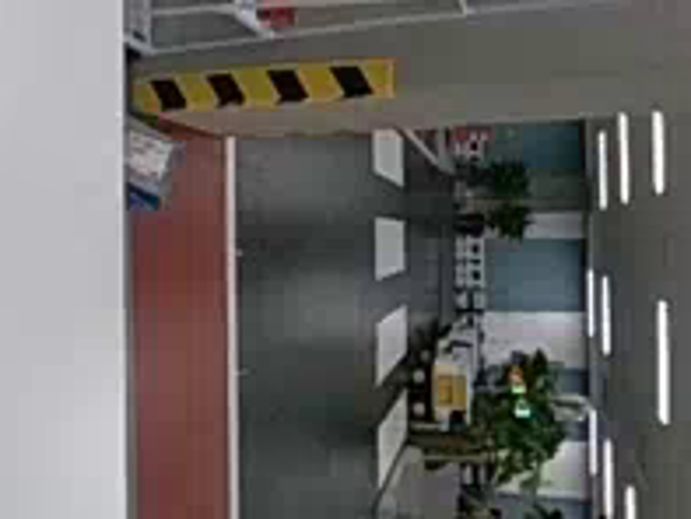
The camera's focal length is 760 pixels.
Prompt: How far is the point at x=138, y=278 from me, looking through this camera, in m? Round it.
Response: Around 2.3 m

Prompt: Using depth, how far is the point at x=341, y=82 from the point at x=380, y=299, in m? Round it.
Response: Around 5.0 m

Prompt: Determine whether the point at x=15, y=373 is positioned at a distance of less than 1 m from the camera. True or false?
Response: True

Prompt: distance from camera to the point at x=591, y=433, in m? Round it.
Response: Around 9.3 m

